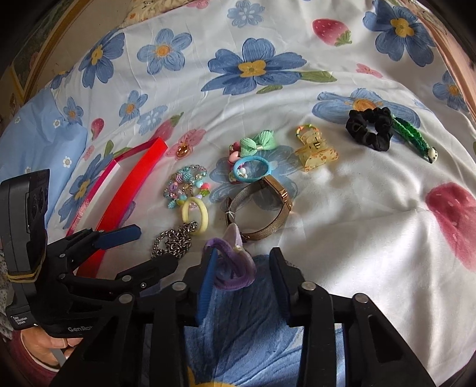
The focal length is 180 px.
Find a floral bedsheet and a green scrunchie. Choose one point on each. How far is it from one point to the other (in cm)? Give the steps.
Floral bedsheet: at (382, 225), depth: about 10.7 cm
Green scrunchie: at (263, 141), depth: about 20.3 cm
Gap in the image plane: about 11.9 cm
Depth gap = 20.3 - 10.7 = 9.6 cm
Distance = sqrt(gap in the image plane^2 + depth gap^2) = sqrt(11.9^2 + 9.6^2) = 15.3 cm
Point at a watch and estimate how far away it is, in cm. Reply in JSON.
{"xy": [268, 180], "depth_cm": 16.2}
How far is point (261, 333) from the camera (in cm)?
9.0
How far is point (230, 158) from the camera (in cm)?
21.5
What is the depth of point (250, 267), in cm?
11.3
